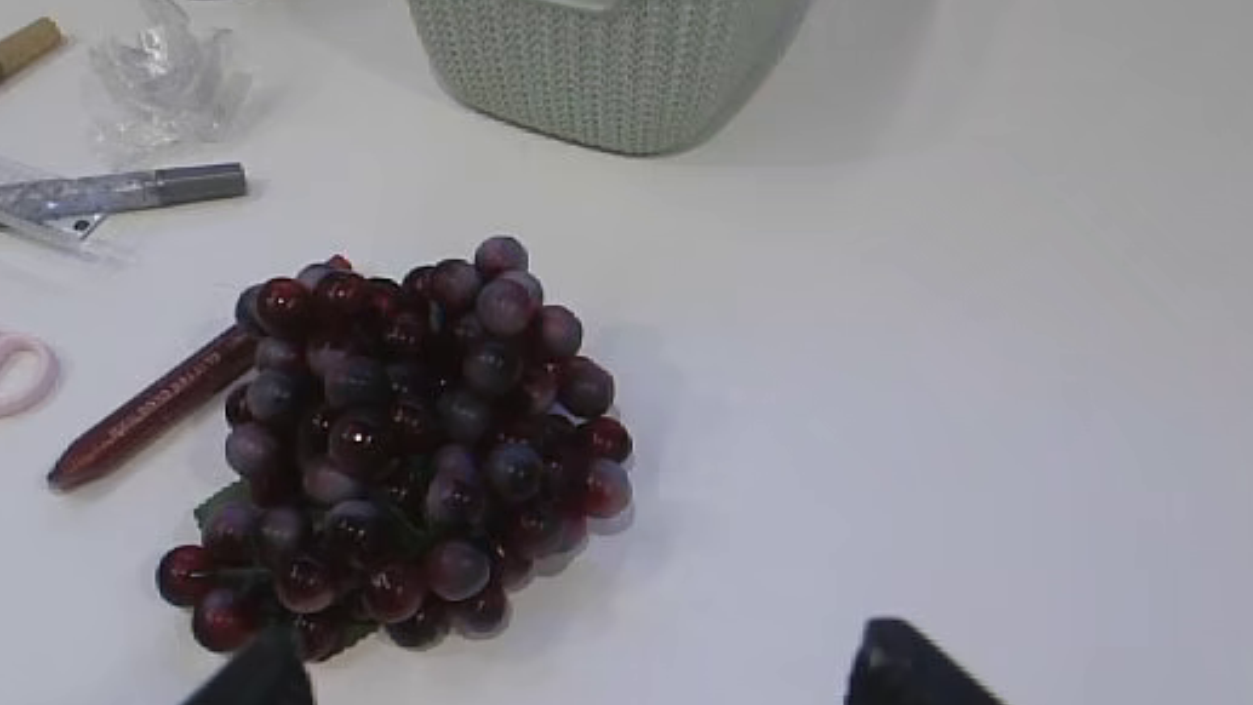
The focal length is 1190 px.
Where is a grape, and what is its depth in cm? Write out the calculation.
Location: (398, 454)
Endpoints: (360, 271), (412, 648)
Size in pixels = √((412 - 360)² + (648 - 271)²) = 381 px
Physical size ≈ 11.7 cm
Depth = focal length · physical size / size in pixels = 1190 · 11.7 / 381 = 36.5 cm
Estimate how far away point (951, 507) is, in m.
0.394
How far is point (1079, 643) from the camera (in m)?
0.365
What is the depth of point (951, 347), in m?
0.437
